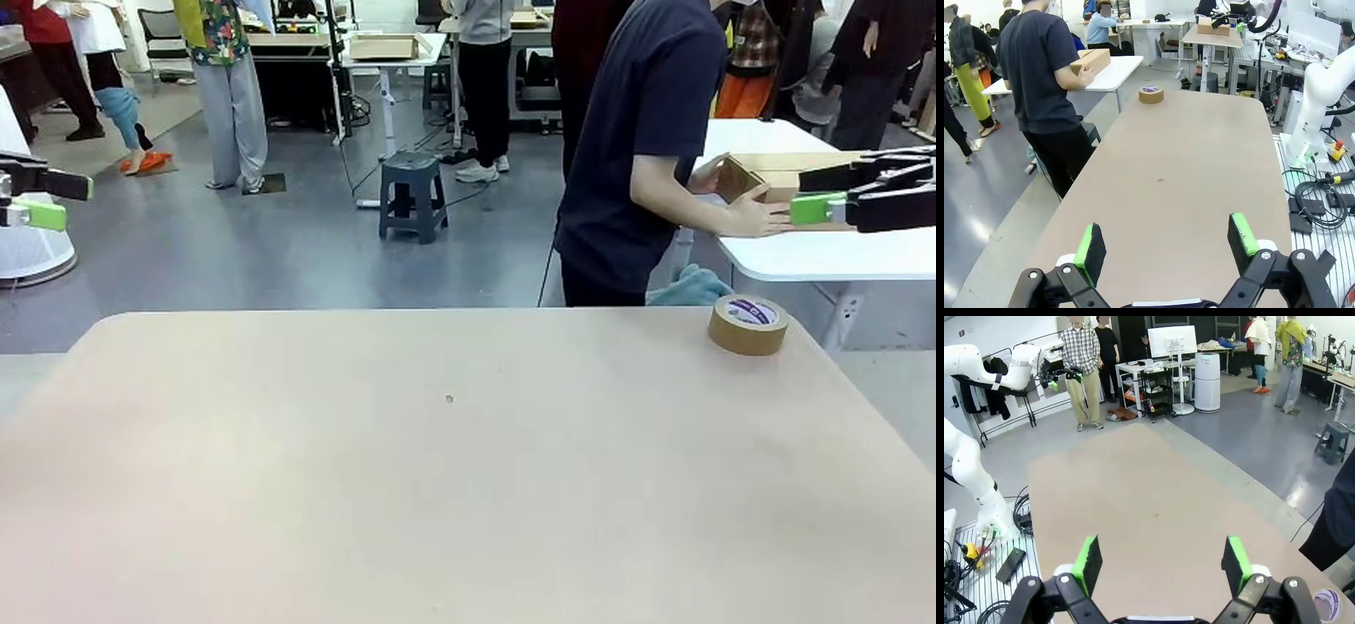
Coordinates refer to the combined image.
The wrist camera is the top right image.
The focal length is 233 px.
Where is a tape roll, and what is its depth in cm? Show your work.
Position in the image: (1150, 93)
Edges: (1139, 94), (1163, 94)
Span in pixels = 1163 - 1139 = 24 px
True span ~ 10.4 cm
Depth = focal length * true span / span in pixels = 233 * 10.4 / 24 = 101.0 cm
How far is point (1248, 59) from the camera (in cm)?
196.1
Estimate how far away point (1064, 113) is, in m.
1.012
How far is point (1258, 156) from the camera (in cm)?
68.6
